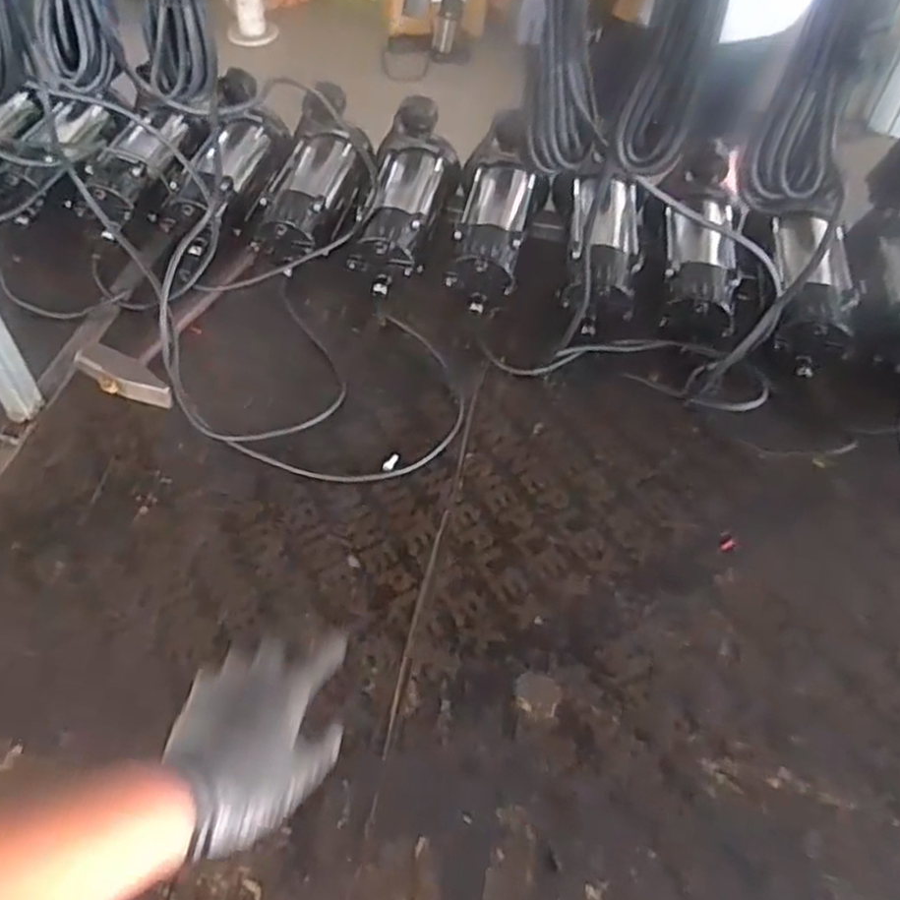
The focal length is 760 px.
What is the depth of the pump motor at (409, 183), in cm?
101.7
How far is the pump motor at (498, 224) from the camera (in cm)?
101.5
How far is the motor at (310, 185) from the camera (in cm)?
103.1
